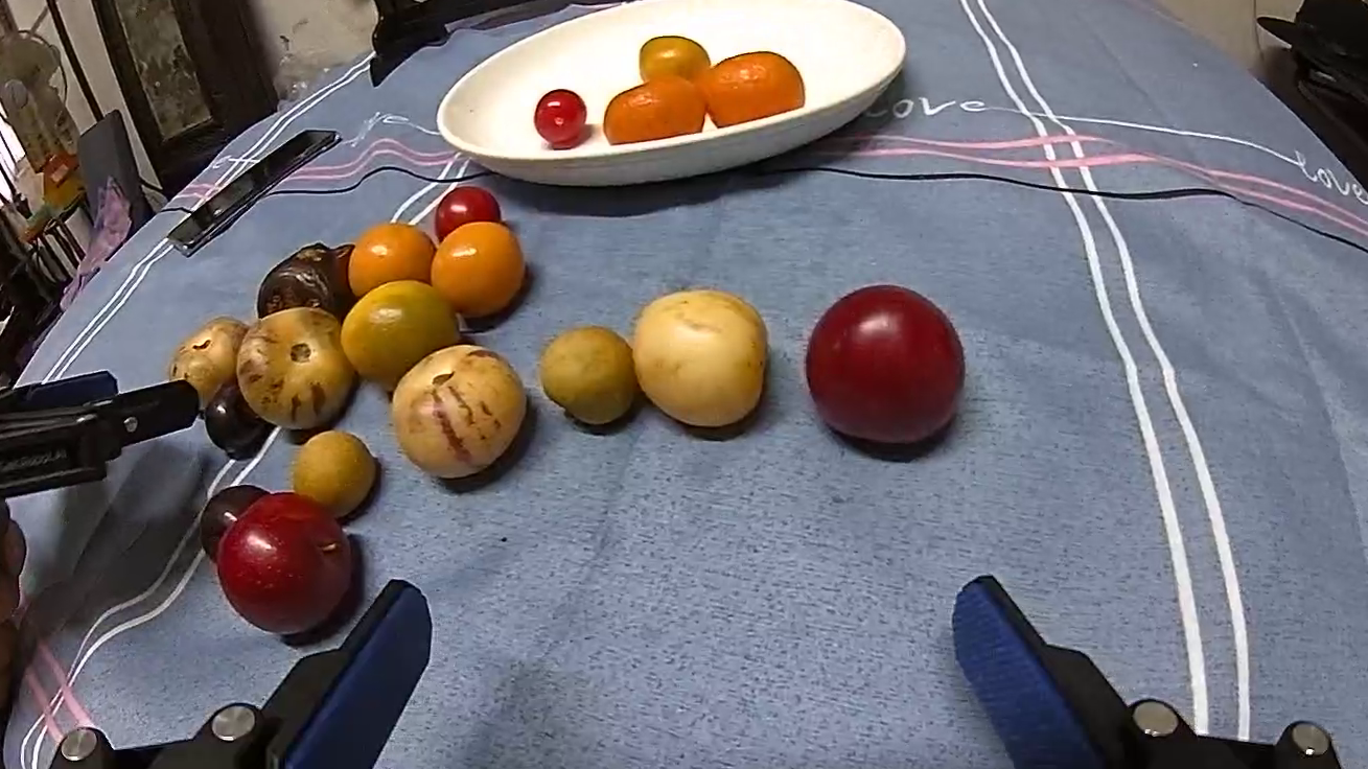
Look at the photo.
How distant is the blue-clothed bench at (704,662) from the white oval dish at (494,98)?
Approximately 34.9 centimeters.
how wide would u say the large red plum is
Approximately 3.9 centimeters.
